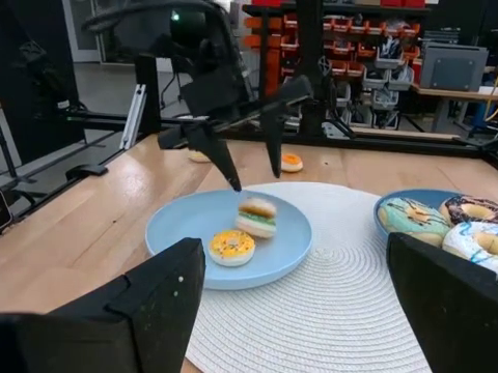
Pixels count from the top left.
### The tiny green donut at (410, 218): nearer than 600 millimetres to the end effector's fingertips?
yes

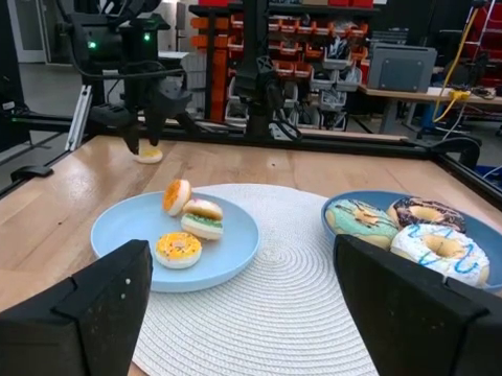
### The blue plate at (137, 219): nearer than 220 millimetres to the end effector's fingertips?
no

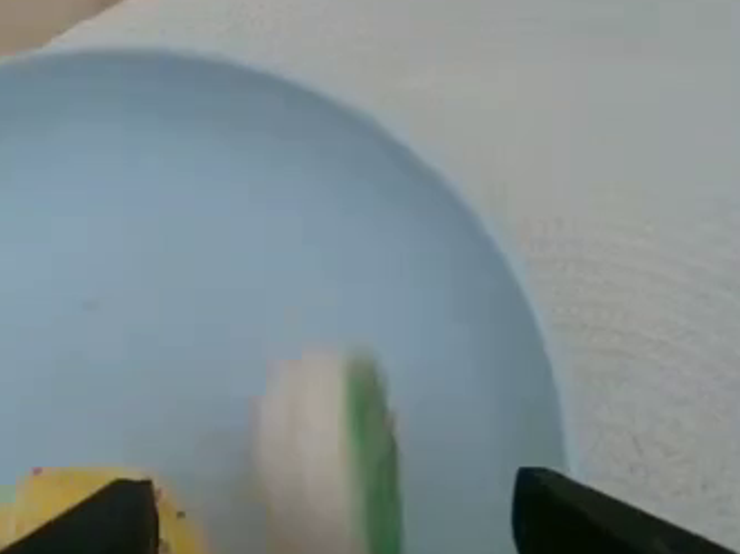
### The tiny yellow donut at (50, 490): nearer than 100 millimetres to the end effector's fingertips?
yes

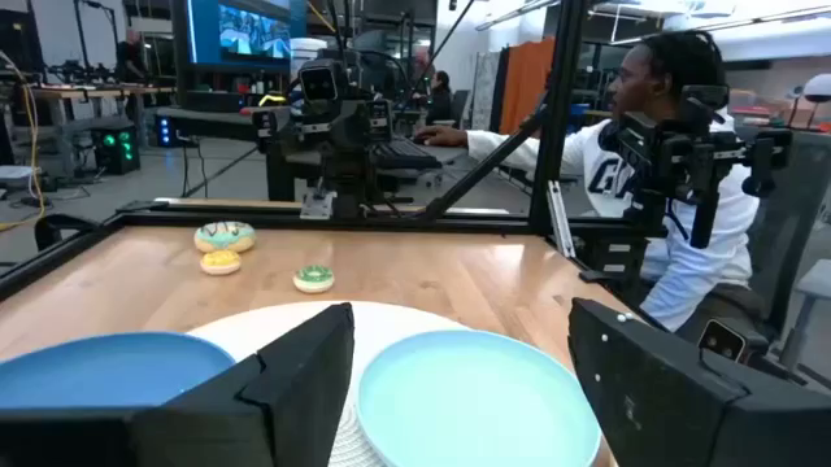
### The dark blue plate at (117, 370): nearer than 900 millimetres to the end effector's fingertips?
yes

